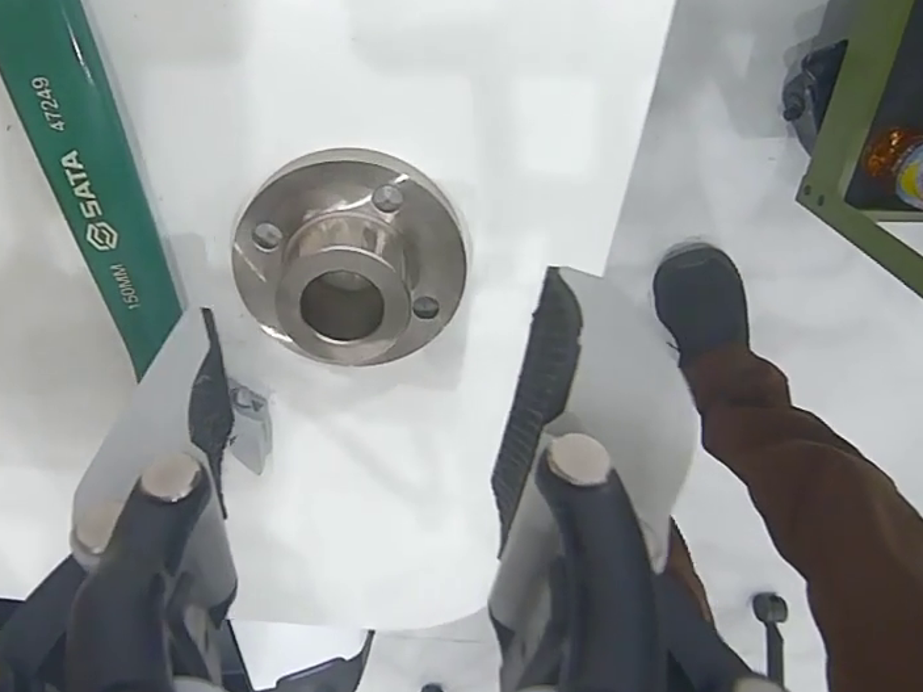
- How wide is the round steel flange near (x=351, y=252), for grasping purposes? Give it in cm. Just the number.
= 5.6
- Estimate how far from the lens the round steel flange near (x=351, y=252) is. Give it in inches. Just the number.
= 5.4
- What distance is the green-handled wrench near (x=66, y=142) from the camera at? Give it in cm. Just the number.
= 13.6
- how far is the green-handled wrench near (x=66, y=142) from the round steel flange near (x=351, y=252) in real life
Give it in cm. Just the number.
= 6.6
